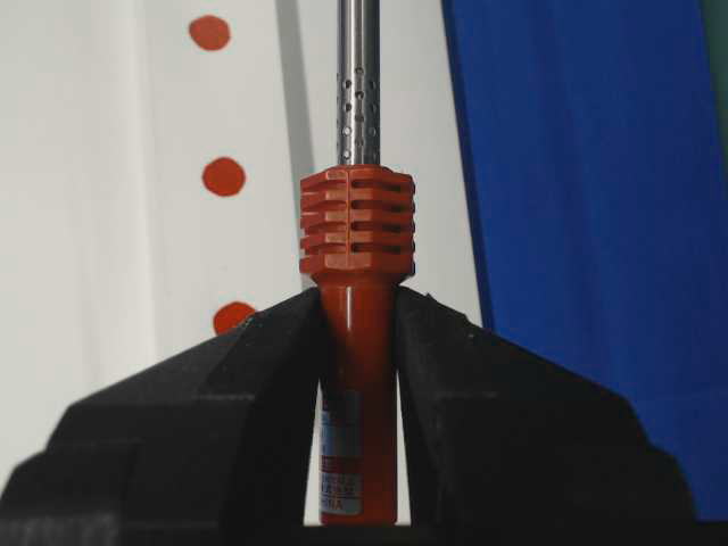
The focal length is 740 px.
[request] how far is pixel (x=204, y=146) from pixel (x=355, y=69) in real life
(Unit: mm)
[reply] 180
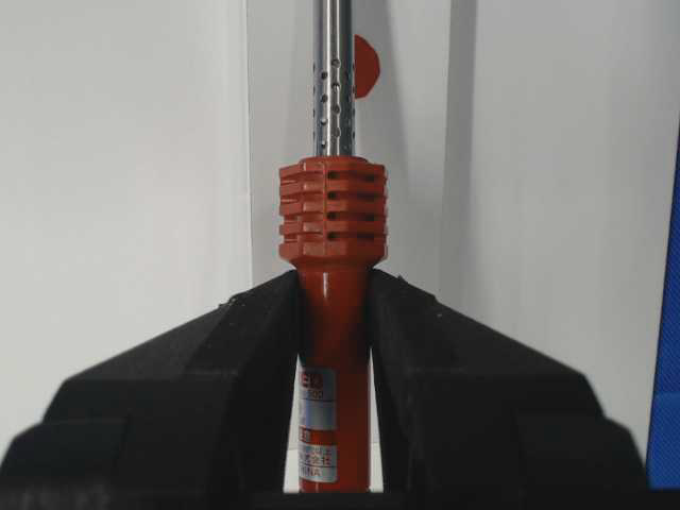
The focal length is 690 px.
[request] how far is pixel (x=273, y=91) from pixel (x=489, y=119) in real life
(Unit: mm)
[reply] 69
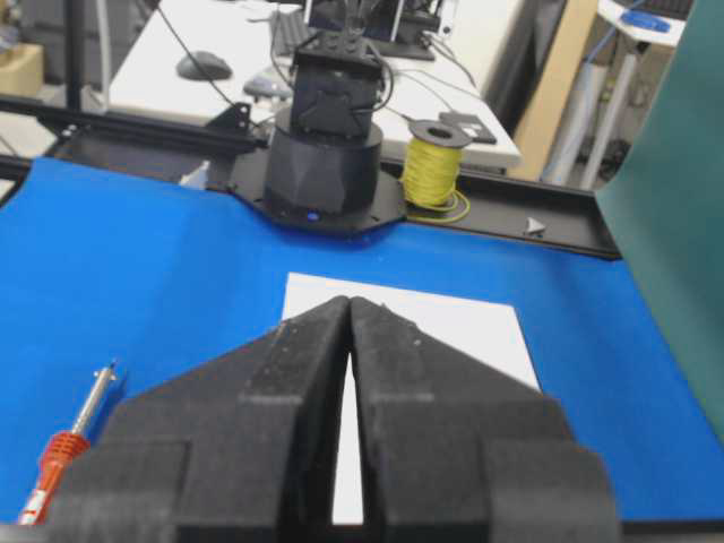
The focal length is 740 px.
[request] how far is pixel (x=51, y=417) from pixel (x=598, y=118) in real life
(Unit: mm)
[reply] 2335
